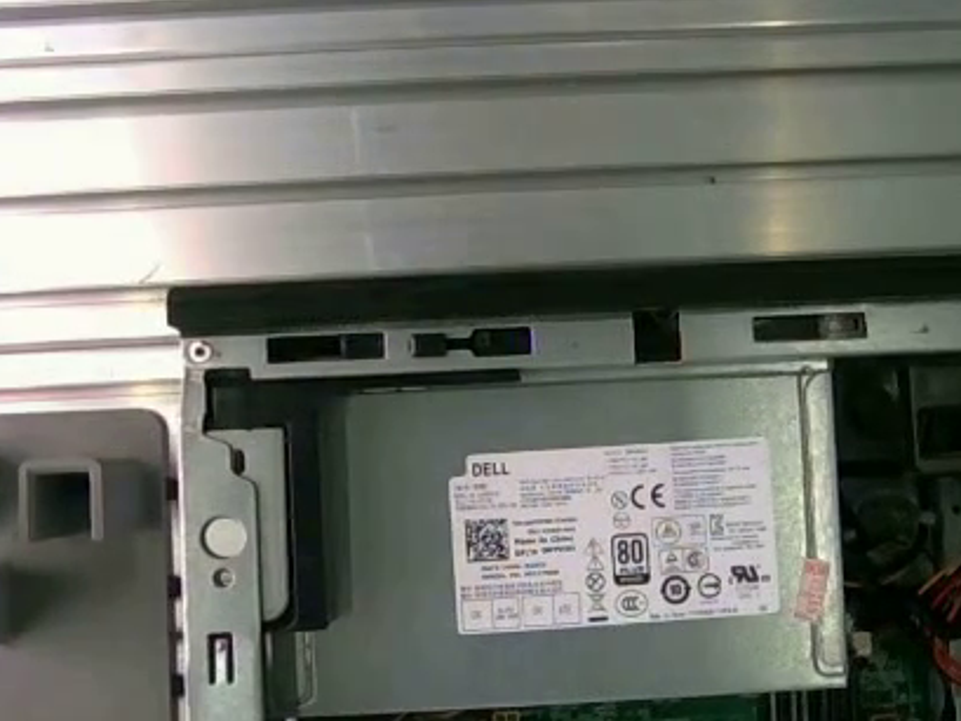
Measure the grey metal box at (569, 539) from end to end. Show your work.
Real size ≈ 12.1 cm
Endpoints: (330, 551), (837, 526)
Size in pixels = √((837 - 330)² + (551 - 526)²) = 508 px
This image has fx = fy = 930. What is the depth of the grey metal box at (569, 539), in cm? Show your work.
Distance from the camera = focal length × real size / size in pixels = 930 × 12.1 / 508 = 22.2 cm
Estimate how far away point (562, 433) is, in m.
0.222
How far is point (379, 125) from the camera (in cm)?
38.3
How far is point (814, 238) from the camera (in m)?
0.386
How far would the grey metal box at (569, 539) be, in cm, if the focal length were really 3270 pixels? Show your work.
Distance from the camera = focal length × real size / size in pixels = 3270 × 12.1 / 508 = 77.9 cm
